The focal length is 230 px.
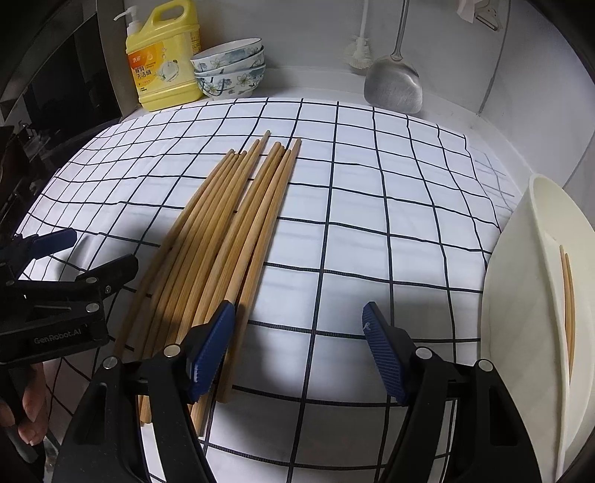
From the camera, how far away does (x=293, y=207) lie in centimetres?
17.0

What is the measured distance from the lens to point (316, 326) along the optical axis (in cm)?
12.3

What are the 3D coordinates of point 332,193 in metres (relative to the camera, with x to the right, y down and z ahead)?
(0.028, -0.049, 0.179)

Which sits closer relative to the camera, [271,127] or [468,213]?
[468,213]

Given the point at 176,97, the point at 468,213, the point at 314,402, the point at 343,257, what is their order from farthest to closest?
the point at 176,97
the point at 468,213
the point at 343,257
the point at 314,402

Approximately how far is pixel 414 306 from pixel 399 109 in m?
0.30

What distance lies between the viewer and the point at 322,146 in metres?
0.22

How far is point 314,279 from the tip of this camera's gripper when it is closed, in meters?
0.02

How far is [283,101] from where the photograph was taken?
253 mm

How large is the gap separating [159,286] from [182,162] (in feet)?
0.46

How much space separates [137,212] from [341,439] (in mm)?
228

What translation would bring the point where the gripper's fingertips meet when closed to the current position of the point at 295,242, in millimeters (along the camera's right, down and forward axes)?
(-3, -44, 24)

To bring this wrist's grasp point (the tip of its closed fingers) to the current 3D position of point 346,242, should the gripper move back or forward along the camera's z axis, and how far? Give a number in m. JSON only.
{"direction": "forward", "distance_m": 0.025}

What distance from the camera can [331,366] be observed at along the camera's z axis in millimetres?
111

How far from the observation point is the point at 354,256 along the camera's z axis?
0.15 metres

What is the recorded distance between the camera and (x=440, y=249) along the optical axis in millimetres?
153

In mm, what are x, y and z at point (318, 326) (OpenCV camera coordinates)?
(11, 41, 123)

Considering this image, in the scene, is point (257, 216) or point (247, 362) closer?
point (247, 362)

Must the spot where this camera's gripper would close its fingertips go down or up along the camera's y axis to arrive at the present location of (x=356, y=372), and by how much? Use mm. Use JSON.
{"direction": "down", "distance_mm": 28}

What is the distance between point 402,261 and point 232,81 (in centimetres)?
32.2

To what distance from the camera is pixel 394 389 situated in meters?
0.07

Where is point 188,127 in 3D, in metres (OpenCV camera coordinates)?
(-0.145, -0.167, 0.243)

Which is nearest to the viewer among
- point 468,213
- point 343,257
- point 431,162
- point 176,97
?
point 343,257

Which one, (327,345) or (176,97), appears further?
(176,97)

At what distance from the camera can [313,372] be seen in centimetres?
10.9

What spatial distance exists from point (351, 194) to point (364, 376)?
0.14 metres

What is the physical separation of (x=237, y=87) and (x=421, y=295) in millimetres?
349
